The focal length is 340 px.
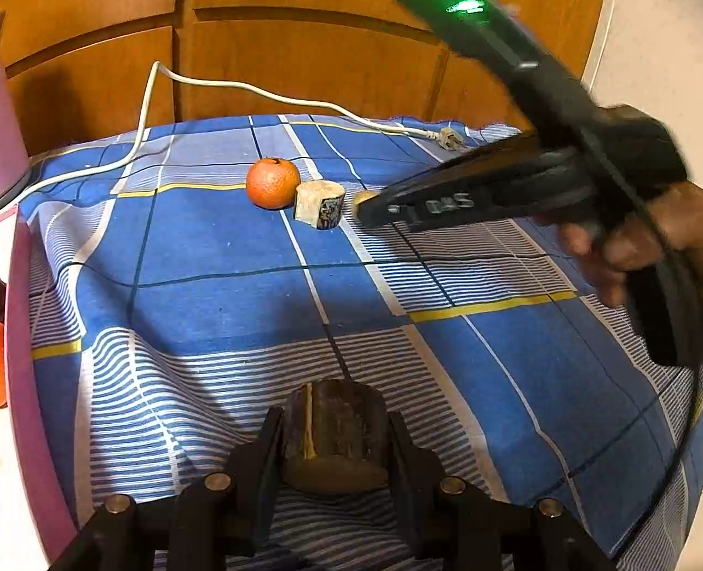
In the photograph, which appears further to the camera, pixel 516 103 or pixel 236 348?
pixel 236 348

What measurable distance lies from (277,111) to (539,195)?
406 millimetres

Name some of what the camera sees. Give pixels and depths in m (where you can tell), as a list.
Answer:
- small tan fruit [362, 197]
- pink-rimmed white tray [21, 333]
- dark brown cylindrical chunk [336, 448]: 0.081 m
- blue checked cloth [226, 289]: 0.161 m
- pale cut cylinder [318, 205]: 0.208 m

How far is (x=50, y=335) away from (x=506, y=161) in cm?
20.6

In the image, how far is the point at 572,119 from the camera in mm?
82

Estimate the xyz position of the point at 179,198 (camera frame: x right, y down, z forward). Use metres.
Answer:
(-0.123, -0.067, 0.218)

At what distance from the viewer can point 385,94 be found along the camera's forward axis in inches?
18.04

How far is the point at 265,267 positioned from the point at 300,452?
0.117m

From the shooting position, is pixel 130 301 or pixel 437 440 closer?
pixel 437 440

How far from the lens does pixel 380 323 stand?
16.4 centimetres

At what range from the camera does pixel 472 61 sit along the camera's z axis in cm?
44.8

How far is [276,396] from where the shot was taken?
0.123 metres

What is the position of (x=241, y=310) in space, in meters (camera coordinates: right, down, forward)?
(-0.052, 0.011, 0.153)

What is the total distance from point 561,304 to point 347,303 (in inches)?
6.31

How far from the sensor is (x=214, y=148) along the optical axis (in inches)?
11.67

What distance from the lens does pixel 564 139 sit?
0.287 feet

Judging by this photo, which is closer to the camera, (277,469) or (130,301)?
(277,469)

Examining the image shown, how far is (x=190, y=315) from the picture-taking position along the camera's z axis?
5.66 inches
